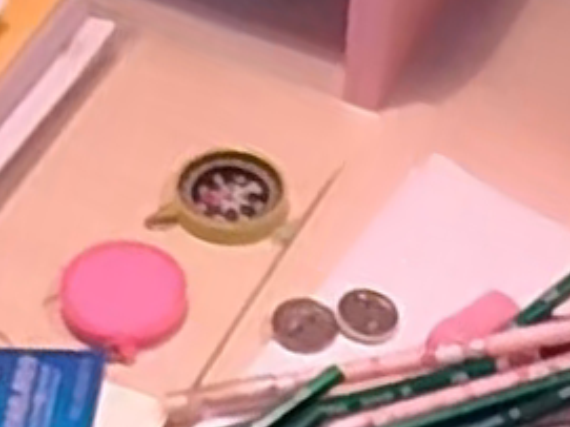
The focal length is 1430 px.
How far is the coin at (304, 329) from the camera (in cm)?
52.0
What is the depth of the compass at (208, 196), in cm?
56.4
